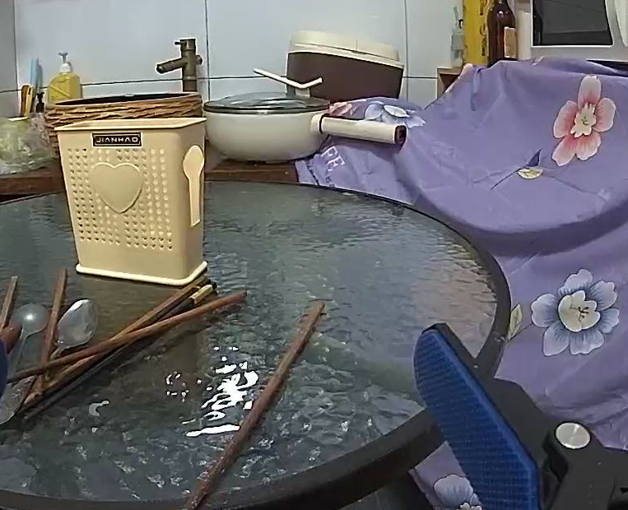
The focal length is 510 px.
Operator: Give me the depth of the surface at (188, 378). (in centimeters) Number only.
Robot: 34.1
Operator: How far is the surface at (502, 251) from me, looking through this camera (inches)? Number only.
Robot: 31.1
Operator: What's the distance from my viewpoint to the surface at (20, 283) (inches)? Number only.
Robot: 18.2
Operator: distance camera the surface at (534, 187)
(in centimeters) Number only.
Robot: 81.4
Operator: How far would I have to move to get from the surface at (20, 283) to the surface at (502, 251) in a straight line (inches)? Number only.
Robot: 27.2
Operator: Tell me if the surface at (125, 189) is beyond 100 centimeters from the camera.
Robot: no
